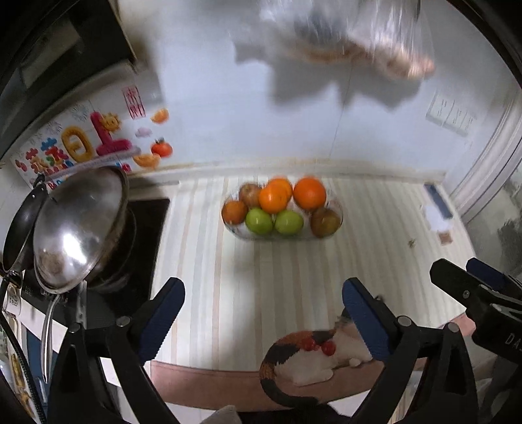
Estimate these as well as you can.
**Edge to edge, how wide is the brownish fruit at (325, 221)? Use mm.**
63mm

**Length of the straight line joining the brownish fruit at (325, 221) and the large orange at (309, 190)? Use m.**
0.079m

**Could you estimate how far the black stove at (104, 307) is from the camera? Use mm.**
327mm

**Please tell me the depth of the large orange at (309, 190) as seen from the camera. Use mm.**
423mm

